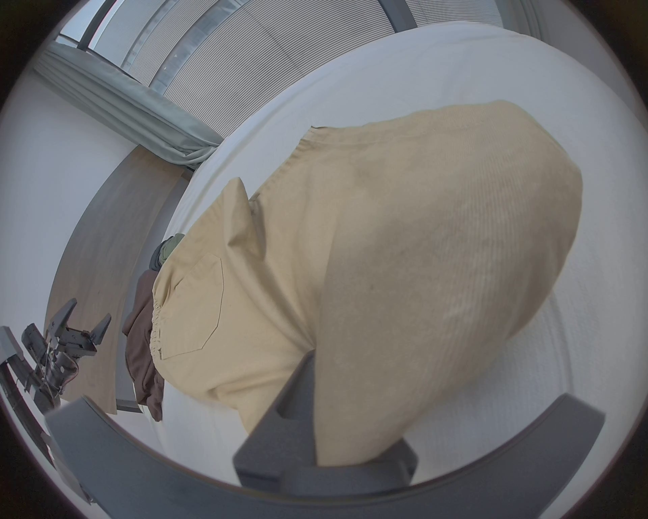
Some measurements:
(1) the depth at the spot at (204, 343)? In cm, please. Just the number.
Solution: 18.5
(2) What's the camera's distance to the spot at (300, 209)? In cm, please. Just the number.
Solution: 18.0
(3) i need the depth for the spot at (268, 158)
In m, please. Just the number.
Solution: 0.262
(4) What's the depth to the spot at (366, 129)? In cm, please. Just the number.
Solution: 17.8
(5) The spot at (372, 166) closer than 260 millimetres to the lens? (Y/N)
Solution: Y
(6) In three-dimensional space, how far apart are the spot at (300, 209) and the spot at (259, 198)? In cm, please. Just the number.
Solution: 9.7
